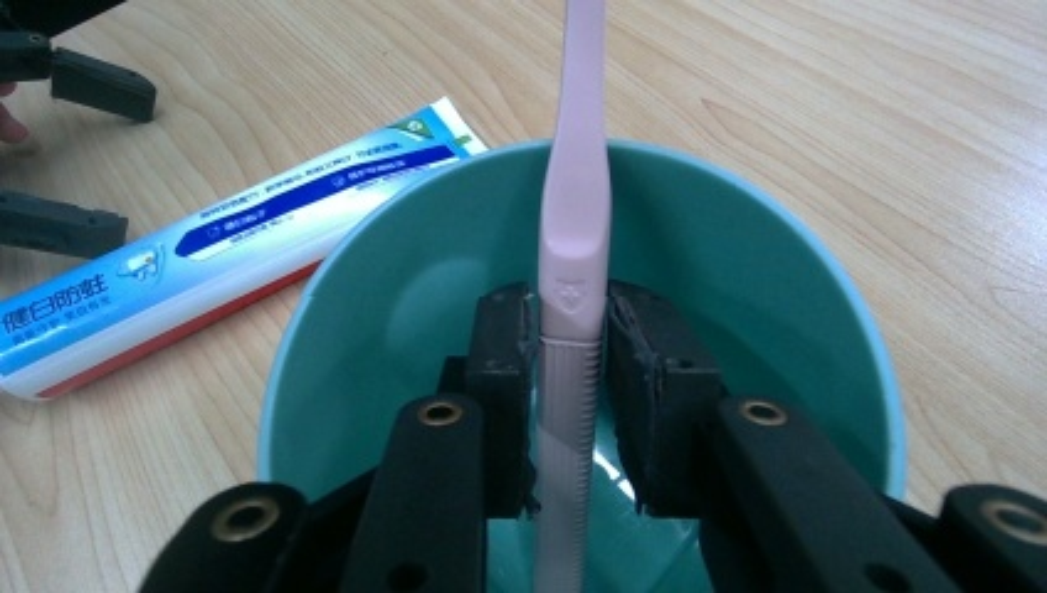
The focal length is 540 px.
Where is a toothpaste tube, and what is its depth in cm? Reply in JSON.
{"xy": [164, 285], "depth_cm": 18.5}
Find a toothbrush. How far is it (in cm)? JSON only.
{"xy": [579, 342], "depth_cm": 9.0}
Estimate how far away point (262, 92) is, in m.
0.28
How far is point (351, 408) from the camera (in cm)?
10.2
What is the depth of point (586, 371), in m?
0.09
